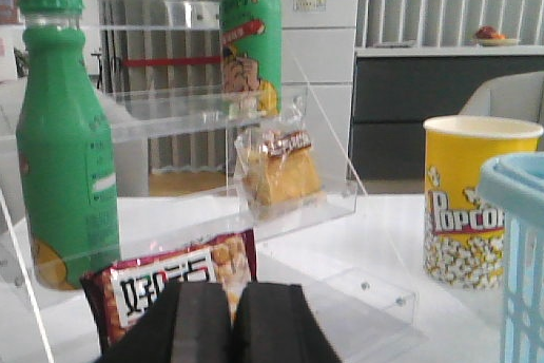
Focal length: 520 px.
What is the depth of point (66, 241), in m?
0.37
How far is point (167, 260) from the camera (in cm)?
37.2
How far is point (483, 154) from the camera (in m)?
0.53
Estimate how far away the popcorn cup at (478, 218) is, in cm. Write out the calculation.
Physical span ~ 19.9 cm
Edges: (475, 288), (484, 117)
Span in the image = sqrt((484 - 475)**2 + (288 - 117)**2) = 171 px
Depth = focal length * physical span / span in the image = 520 * 19.9 / 171 = 60.5 cm
